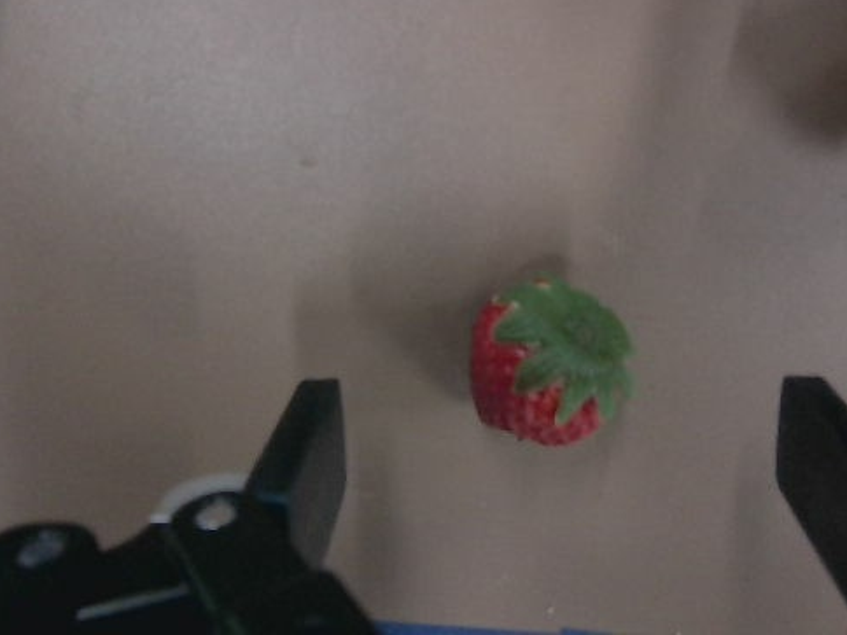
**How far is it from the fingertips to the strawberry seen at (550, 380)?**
roughly 1.2cm

